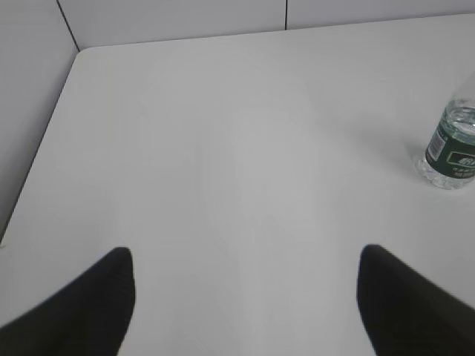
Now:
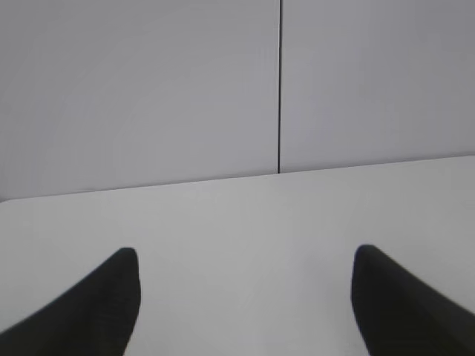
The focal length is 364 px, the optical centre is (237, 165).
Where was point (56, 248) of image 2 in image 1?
[152, 80]
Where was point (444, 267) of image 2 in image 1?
[402, 93]
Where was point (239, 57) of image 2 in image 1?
out of view
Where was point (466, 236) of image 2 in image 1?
[425, 76]
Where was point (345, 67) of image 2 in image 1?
out of view
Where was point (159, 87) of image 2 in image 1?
out of view
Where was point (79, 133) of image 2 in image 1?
out of view
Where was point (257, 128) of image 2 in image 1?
out of view
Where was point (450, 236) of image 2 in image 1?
[414, 76]
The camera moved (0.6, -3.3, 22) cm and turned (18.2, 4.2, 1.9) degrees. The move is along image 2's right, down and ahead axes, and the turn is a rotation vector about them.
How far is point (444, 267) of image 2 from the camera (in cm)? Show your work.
Match in image 1: (402, 93)
Lens distortion: small
Without the rotation = (402, 93) rotated by (-18.2, -4.2, -1.9) degrees = (368, 205)
Parallax in x = 368 − 444 = -76 px
Pixels from centre = 368 − 237 = 131 px
Depth = (focal length × move right − pixels from centre × move ahead) ÷ parallax = (364 × 0.6 − 131 × 22) ÷ (-76) = (218.4 − 2882) ÷ (-76) = -2663.6 ÷ (-76) = 35.0 cm
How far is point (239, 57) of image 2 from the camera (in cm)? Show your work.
Match in image 1: out of view, so can't triangulate
Depth by eye ≈ 46.7 cm
